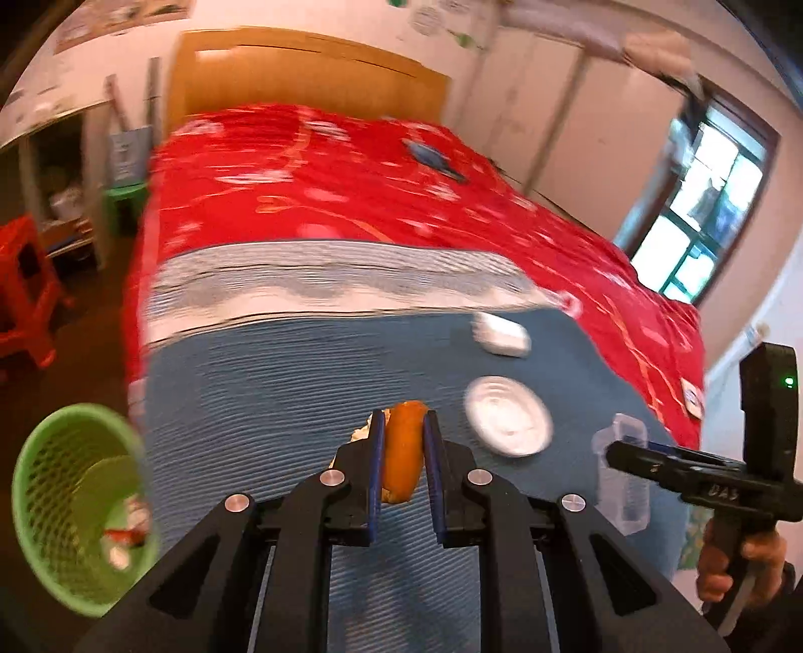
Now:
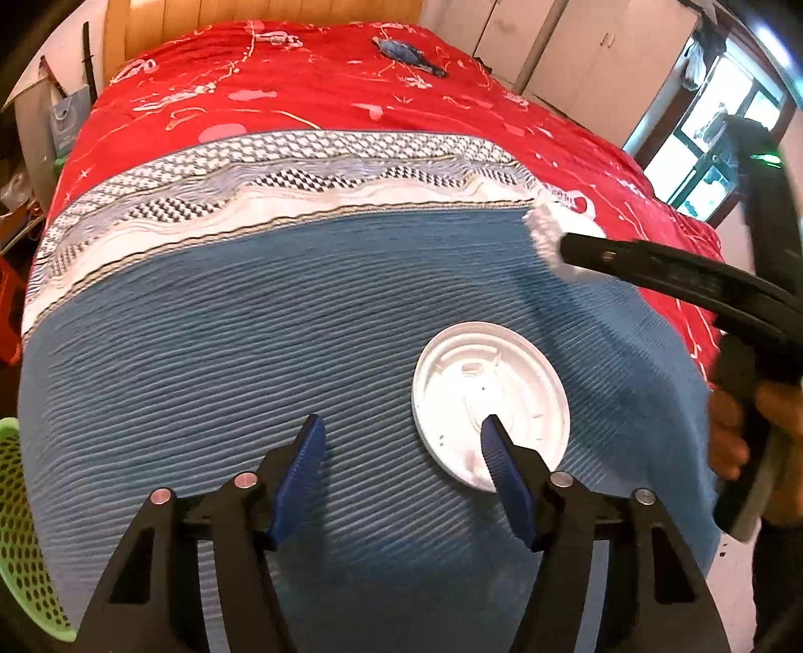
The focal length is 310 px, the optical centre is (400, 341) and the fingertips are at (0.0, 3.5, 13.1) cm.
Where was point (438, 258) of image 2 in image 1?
[469, 342]
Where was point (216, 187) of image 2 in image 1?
[329, 279]
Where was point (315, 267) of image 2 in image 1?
[405, 342]
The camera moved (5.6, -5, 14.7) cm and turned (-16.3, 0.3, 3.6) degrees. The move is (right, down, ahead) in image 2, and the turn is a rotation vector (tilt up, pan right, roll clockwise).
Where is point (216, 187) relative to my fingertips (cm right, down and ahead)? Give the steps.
In image 1: (329, 279)
Lens distortion: too large to triangulate
Estimated depth ≈ 20.7 cm
Right of the camera ≈ -15.8 cm
Down from the camera ≈ -13.2 cm
Offset = (right, down, depth) - fingertips = (-15.8, -13.2, 20.7) - (0.0, 3.5, 13.1) = (-15.8, -16.7, 7.6) cm
Between the fingers? no
